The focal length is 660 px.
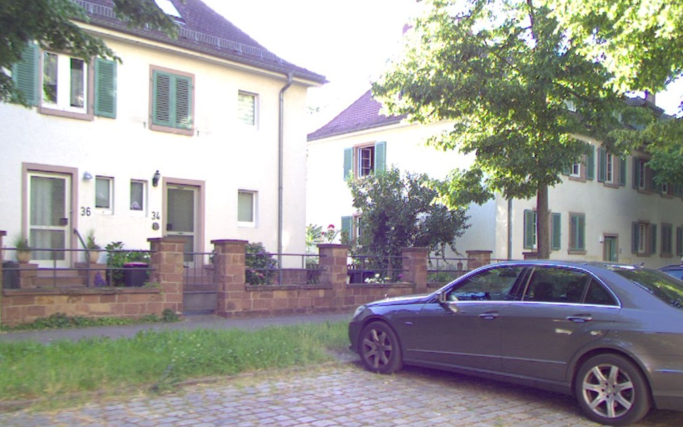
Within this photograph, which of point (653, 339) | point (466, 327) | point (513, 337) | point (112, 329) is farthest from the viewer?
point (112, 329)

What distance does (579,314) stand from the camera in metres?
6.48

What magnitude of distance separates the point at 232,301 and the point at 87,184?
16.3ft

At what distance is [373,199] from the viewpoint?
22802 millimetres

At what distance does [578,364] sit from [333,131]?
22432 millimetres

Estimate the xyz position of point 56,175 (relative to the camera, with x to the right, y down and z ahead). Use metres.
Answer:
(-6.68, -0.86, 15.27)

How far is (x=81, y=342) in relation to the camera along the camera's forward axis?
8.30 meters

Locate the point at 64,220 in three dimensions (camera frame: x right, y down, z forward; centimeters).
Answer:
(-651, 16, 1529)

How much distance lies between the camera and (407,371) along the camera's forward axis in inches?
320

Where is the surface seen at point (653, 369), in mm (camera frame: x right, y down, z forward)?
(2718, 1317, 5888)

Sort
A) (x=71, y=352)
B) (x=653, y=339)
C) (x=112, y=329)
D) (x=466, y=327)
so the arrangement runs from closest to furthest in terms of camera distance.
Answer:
(x=653, y=339), (x=466, y=327), (x=71, y=352), (x=112, y=329)

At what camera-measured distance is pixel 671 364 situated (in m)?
5.81

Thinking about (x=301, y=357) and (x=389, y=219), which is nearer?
(x=301, y=357)

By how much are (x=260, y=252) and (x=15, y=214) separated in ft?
20.1

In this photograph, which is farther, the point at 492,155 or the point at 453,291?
the point at 492,155

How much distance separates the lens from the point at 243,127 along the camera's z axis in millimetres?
18833

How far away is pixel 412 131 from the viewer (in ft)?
84.7

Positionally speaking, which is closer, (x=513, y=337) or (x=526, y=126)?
(x=513, y=337)

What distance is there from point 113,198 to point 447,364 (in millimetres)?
11103

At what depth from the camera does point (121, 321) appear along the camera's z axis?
11729mm

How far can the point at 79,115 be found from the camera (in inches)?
611

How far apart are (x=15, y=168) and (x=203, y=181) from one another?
4834mm

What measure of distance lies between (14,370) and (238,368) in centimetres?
241
